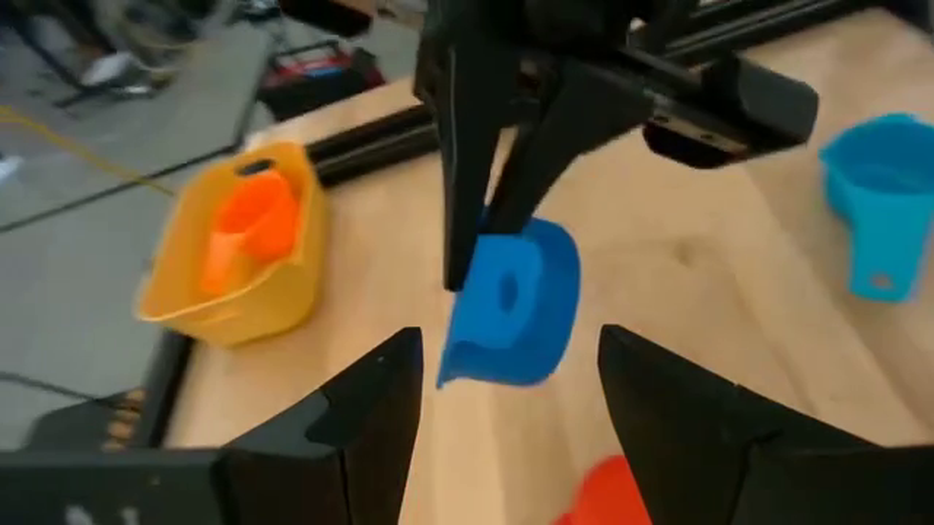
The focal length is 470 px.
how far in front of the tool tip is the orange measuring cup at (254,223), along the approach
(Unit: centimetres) 36.7 centimetres
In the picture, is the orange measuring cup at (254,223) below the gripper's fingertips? no
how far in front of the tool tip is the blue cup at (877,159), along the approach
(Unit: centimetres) 23.2 centimetres
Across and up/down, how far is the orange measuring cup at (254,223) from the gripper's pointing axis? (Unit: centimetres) 23.1 centimetres left; 6.6 centimetres down
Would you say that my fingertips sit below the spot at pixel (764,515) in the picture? no
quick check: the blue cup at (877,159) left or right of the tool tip right
